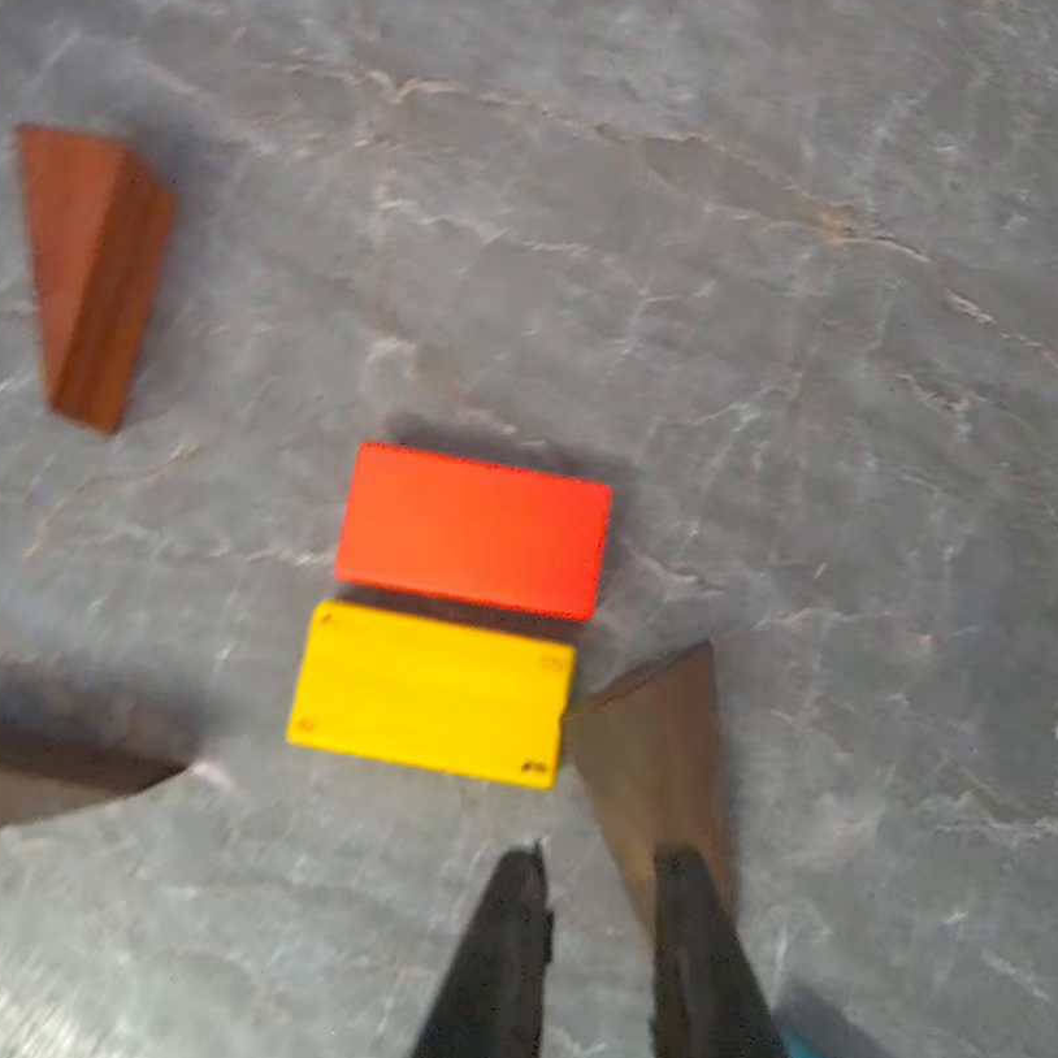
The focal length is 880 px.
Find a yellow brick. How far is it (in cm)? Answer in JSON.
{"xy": [432, 696], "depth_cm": 19.3}
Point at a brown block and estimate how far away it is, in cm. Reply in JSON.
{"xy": [94, 202], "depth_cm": 19.5}
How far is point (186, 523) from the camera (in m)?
0.211
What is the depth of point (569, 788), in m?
0.205
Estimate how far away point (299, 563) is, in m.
0.211
